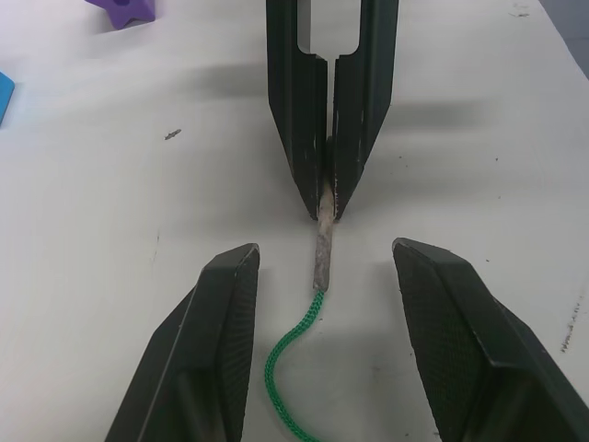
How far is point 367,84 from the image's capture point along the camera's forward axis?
0.312 ft

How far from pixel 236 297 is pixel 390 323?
0.180 feet

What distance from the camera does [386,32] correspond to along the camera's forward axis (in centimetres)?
9.2

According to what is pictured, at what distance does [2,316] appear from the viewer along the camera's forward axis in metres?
0.124

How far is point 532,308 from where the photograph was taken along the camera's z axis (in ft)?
0.342

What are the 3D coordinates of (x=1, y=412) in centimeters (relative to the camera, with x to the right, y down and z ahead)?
(-9.0, 6.0, 11.0)

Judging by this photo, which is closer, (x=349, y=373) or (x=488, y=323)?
(x=488, y=323)

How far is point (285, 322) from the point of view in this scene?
0.109m

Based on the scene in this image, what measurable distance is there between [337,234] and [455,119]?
65 mm

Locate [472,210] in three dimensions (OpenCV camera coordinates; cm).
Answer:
(5.8, -0.3, 11.9)

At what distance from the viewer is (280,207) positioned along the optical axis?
0.126 metres

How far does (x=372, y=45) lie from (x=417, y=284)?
6.0 centimetres

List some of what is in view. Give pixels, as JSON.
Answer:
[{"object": "green cord", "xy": [271, 366]}]

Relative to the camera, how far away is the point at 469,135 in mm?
132

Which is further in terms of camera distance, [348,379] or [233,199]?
[233,199]

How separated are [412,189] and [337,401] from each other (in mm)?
71

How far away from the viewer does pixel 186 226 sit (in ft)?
0.423

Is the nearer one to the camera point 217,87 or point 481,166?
point 481,166
